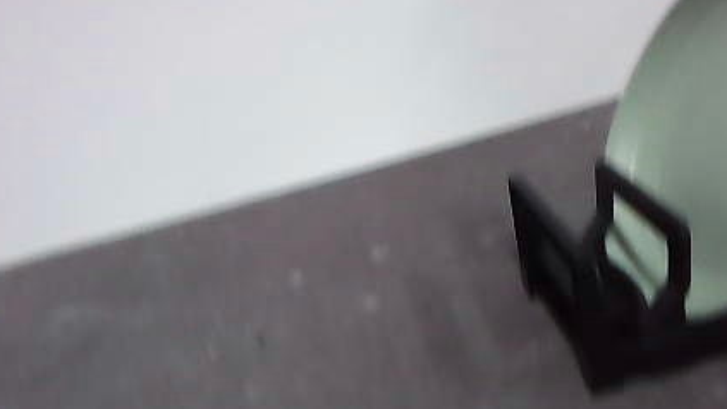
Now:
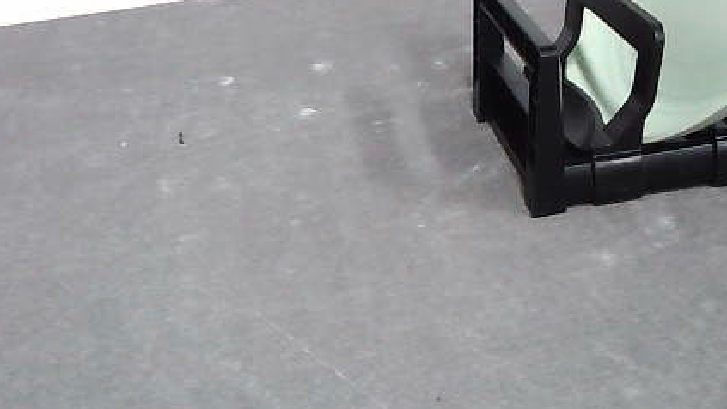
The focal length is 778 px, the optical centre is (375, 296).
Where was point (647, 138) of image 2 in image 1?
[690, 315]
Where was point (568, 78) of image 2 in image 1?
[607, 257]
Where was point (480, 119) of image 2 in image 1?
[530, 295]
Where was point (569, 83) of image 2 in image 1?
[608, 264]
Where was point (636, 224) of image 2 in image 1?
[693, 395]
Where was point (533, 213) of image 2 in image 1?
[592, 390]
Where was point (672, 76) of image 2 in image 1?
[707, 253]
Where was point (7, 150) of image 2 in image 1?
[109, 367]
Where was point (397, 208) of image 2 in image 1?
[464, 396]
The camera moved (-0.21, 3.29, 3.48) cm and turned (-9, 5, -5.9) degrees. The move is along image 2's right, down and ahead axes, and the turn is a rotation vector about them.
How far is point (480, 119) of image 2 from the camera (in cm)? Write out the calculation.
In image 1: (530, 295)
Lens distortion: small
Corrected for the turn = (530, 295) rotated by (9, -5, 5.9) degrees = (467, 185)
Disparity in y = 185 - 119 = 66 px
Pixels from centre = 185 - 296 = -111 px
Depth = (focal length * move down - pixels from centre * move ahead) / disparity = (778 * 3.29 - (-111) * 3.48) / 66 = (2559.62 - (-386.28)) / 66 = 2945.9 / 66 = 44.6 cm
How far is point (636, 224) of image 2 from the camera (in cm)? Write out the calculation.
In image 1: (693, 395)
Lens distortion: small
Corrected for the turn = (693, 395) rotated by (9, -5, 5.9) degrees = (608, 299)
Disparity in y = 299 - 224 = 75 px
Pixels from centre = 299 - 296 = 3 px
Depth = (focal length * move down - pixels from centre * move ahead) / disparity = (778 * 3.29 - 3 * 3.48) / 75 = (2559.62 - 10.44) / 75 = 2549.18 / 75 = 34.0 cm
